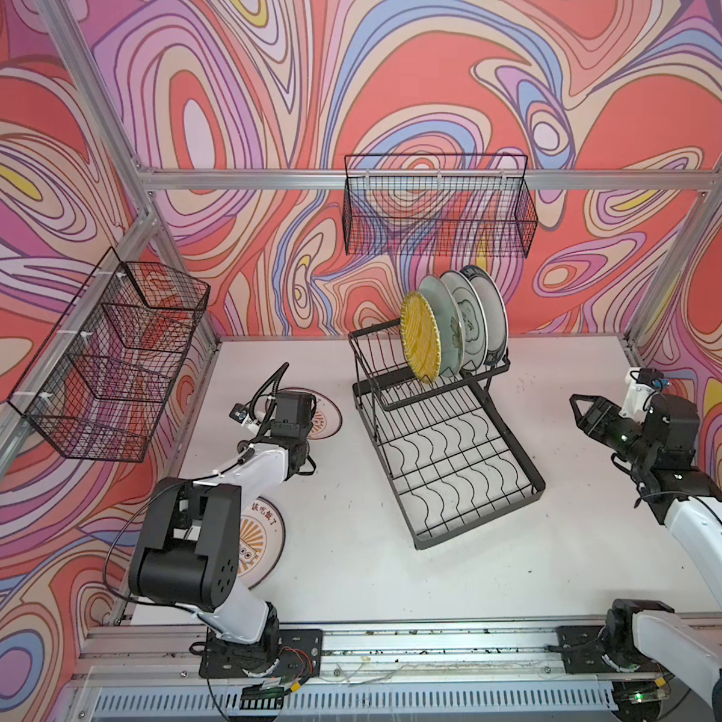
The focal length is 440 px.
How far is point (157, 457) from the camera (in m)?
1.007
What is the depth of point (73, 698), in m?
0.722
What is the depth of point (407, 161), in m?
0.912
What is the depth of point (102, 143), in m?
0.826
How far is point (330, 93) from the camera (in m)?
0.818
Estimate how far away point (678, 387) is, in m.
1.077
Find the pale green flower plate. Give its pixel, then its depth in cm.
(440, 299), 82.5 cm
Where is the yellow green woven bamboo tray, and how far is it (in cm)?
(419, 333), 86.7 cm
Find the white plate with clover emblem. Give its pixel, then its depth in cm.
(475, 346), 84.8 cm
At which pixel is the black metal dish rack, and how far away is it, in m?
(466, 462), 0.965 m
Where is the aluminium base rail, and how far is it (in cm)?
(557, 670), 74.7 cm
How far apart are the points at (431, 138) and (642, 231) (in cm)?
54.3
